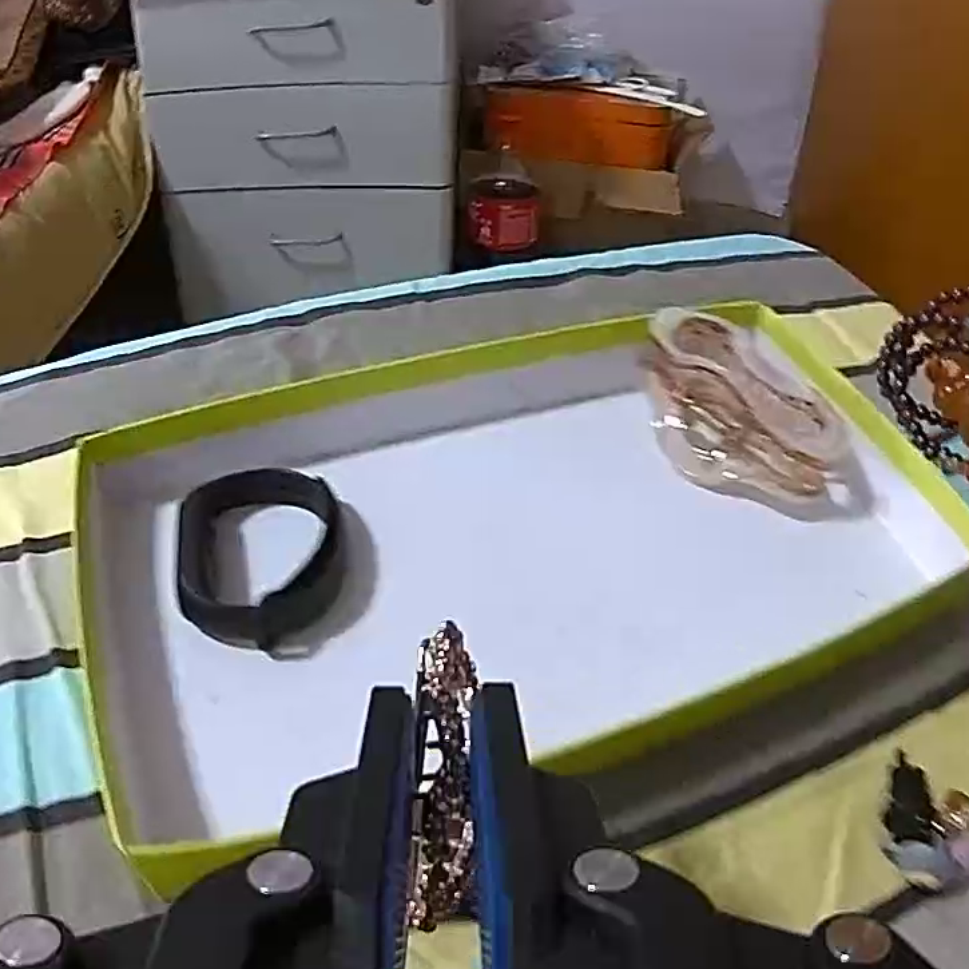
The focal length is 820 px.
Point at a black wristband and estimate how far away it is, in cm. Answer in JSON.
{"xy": [304, 600], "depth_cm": 23.9}
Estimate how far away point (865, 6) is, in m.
0.961
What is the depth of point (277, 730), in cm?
22.1
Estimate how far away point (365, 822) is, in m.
0.088
